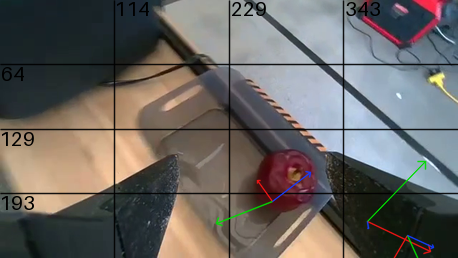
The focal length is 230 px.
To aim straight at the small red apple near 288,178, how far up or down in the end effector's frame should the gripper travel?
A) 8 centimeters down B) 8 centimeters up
A
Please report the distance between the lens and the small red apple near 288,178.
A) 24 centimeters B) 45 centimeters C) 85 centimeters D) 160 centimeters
A
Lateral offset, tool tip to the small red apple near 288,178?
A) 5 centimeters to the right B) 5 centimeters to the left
A
